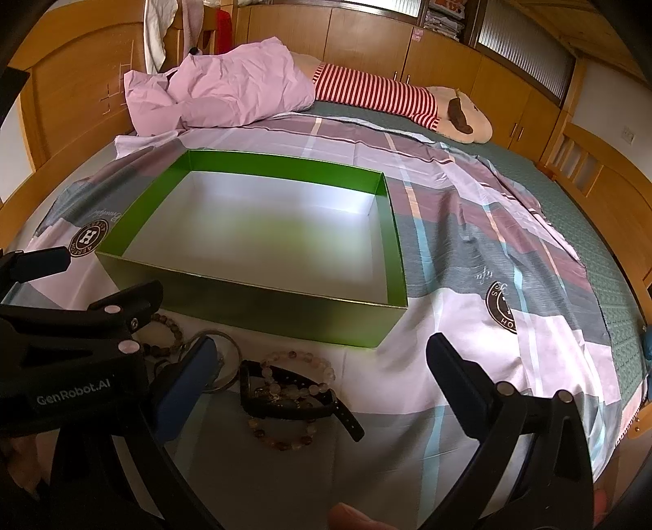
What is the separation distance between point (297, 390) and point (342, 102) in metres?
1.01

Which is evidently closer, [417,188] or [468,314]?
[468,314]

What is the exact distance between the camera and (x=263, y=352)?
0.690ft

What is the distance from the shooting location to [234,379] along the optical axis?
18.9 cm

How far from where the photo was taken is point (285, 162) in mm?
306

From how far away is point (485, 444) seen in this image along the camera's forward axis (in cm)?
4.3

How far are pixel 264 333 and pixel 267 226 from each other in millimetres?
149

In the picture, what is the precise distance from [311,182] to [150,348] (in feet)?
0.91

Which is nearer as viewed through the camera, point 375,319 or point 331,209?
point 375,319

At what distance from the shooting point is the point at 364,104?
0.85 meters

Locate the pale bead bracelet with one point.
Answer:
[294,391]

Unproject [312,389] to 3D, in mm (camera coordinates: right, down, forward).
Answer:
(-8, 98, 181)

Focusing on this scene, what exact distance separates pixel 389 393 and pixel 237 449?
13.7 centimetres

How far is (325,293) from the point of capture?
10.22 inches

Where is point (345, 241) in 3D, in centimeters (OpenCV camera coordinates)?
(2.9, -3.0, 31.7)

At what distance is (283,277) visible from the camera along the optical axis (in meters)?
0.27

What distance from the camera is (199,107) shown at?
0.45m

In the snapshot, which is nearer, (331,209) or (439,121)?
(331,209)
